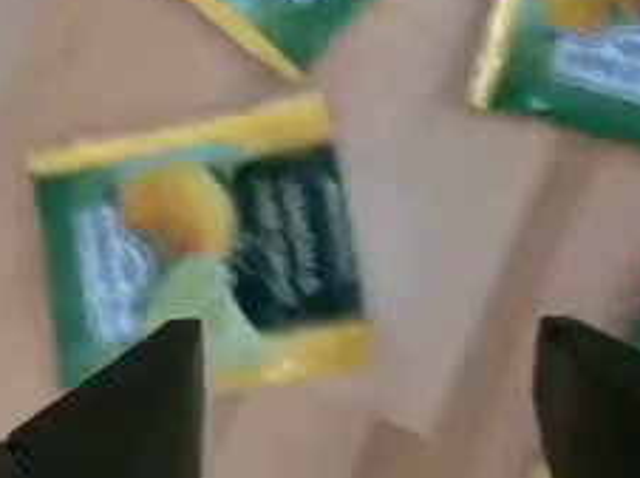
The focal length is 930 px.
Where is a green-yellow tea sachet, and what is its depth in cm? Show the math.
Position in the image: (196, 213)
Endpoints: (49, 283), (350, 229)
Size in pixels = sqrt((350 - 49)^2 + (283 - 229)^2) = 306 px
Actual size ≈ 7.5 cm
Distance from the camera = focal length * actual size / size in pixels = 930 * 7.5 / 306 = 22.8 cm
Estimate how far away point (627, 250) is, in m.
0.212
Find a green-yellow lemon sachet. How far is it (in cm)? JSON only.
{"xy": [635, 43], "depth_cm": 21.4}
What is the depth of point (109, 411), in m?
0.081
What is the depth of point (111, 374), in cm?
9.0
